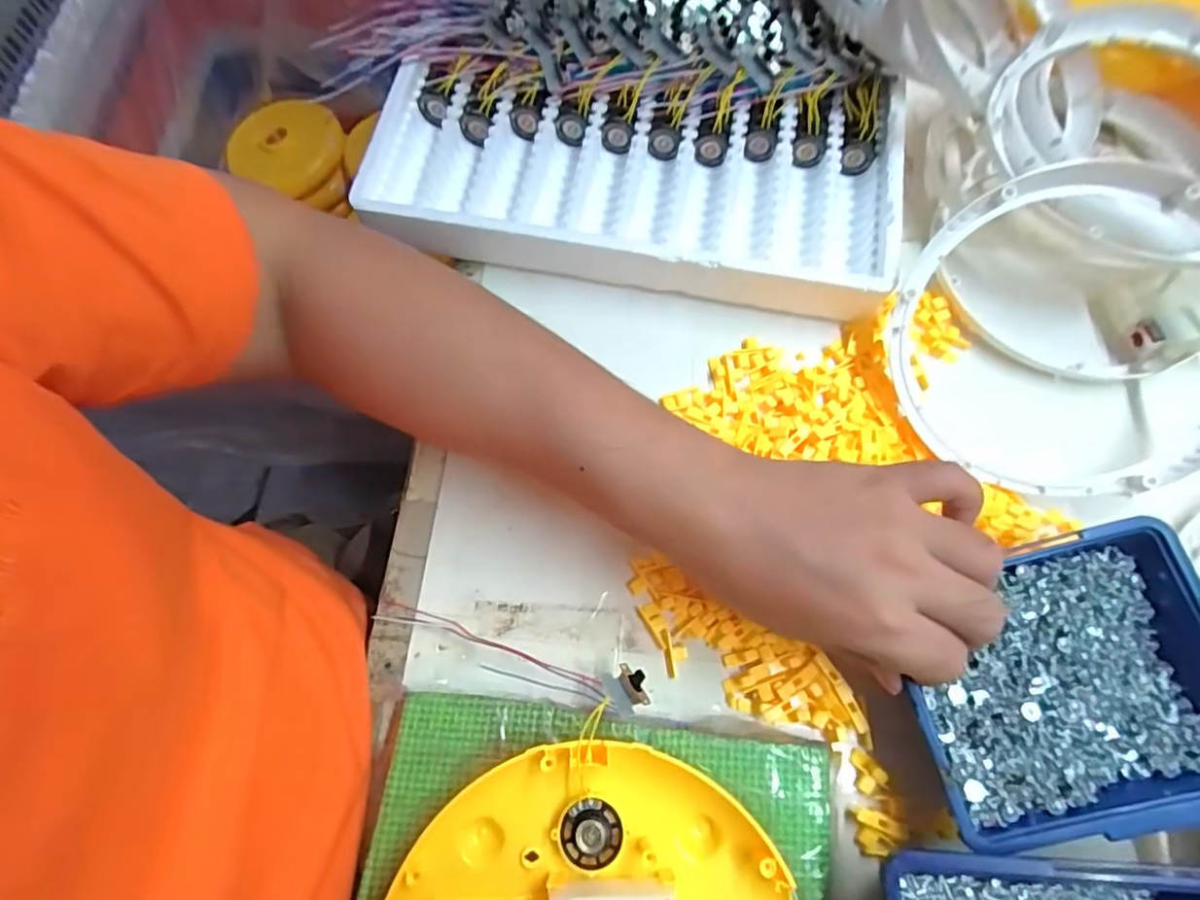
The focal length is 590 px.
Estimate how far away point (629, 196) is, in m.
0.38
